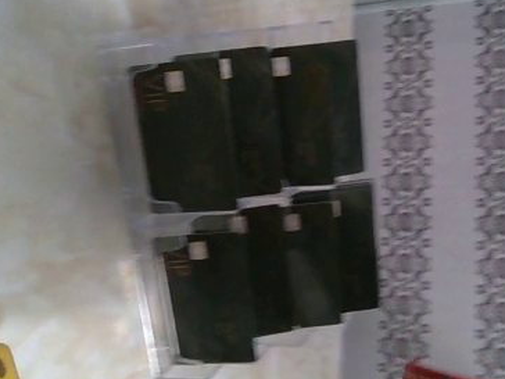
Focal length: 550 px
### Claim one: the pocketed card located at column 179, row 95 sits left of the black credit card located at column 310, row 222. Claim two: the pocketed card located at column 179, row 95 sits right of the black credit card located at column 310, row 222. Which claim is false, the second claim or the first claim?
the second claim

### Which way would a fan aimed from the black credit card located at column 310, row 222 at the pocketed card located at column 179, row 95 push the air, right or left as seen by the camera?
left

### If you read the image row by row starting at the top edge, which of the black credit card located at column 310, row 222 or the dark card located at column 250, row 81 comes up first?
the dark card

